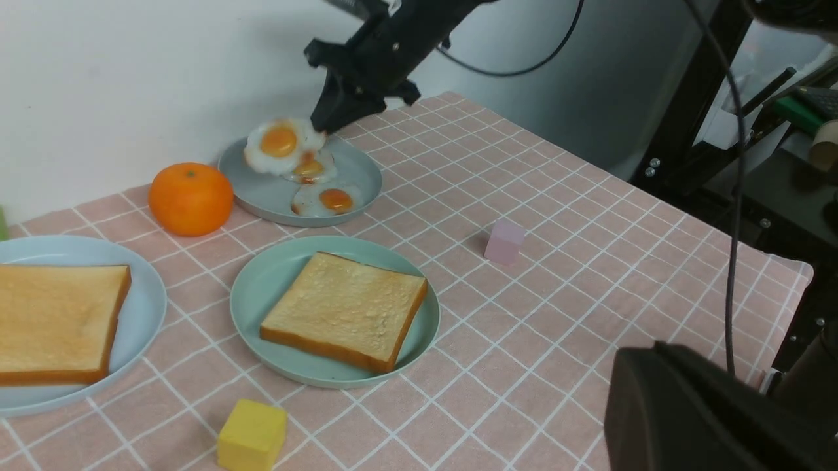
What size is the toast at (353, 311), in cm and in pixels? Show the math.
Real size ≈ 11.7 cm
Opposite edges: (286, 291), (408, 327)
Apparent size = sqrt((408 - 286)^2 + (327 - 291)^2) = 127 px
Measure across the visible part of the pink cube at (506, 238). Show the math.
Real size ≈ 5.0 cm
Opposite edges: (498, 262), (512, 222)
Apparent size = sqrt((512 - 498)^2 + (262 - 222)^2) = 42 px
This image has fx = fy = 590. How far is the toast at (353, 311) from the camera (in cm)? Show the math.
Distance from the camera = focal length * real size / apparent size = 590 * 11.7 / 127 = 54.4 cm
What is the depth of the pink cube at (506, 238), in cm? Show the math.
Distance from the camera = focal length * real size / apparent size = 590 * 5.0 / 42 = 70.2 cm
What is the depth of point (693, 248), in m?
0.836
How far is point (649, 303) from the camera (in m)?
0.703
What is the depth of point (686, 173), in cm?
98.9
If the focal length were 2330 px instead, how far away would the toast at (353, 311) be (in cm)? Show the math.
Distance from the camera = focal length * real size / apparent size = 2330 * 11.7 / 127 = 214.7 cm
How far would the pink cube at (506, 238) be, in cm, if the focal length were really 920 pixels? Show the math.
Distance from the camera = focal length * real size / apparent size = 920 * 5.0 / 42 = 109.5 cm
